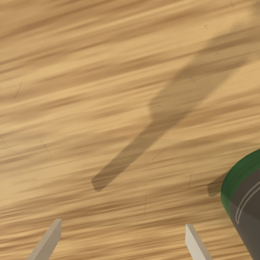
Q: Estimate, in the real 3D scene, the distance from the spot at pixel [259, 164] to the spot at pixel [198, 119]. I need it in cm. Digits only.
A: 4.4
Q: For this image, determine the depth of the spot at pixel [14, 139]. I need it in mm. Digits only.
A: 133
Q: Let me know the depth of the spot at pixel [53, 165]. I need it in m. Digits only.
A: 0.140
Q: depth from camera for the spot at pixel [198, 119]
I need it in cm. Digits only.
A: 12.6
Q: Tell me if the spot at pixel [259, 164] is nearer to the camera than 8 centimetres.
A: No.
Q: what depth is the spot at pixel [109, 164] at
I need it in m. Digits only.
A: 0.139
